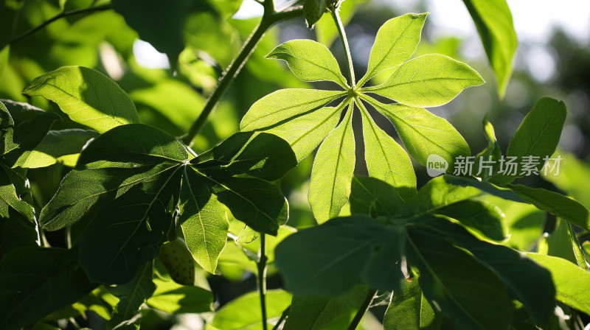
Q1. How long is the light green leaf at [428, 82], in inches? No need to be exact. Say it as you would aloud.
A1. four inches

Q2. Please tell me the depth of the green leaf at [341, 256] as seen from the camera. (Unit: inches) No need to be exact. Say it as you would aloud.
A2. twenty-three inches

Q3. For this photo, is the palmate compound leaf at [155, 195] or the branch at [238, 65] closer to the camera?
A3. the palmate compound leaf

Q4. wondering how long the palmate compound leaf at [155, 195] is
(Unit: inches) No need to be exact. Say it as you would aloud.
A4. eight inches

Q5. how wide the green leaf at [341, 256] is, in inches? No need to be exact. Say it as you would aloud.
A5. two inches

